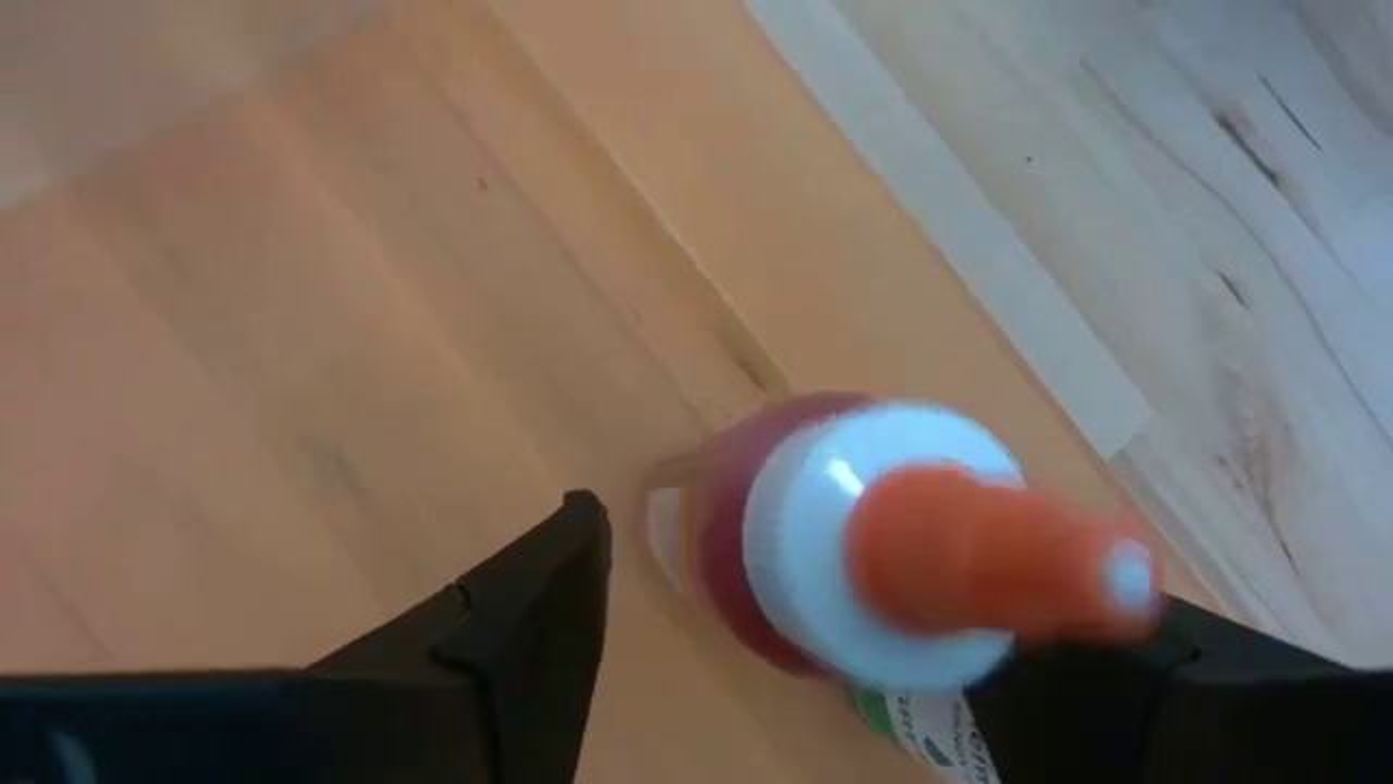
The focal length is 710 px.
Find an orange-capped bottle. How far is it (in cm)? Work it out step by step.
Position in the image: (854, 530)
Edge pixels: (871, 686), (933, 408)
Apparent size = √((933 - 871)² + (686 - 408)²) = 285 px
Real size ≈ 2.8 cm
Depth = focal length × real size / apparent size = 710 × 2.8 / 285 = 7.0 cm
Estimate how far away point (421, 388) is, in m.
0.154
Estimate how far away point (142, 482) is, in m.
0.142
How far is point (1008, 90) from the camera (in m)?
0.193
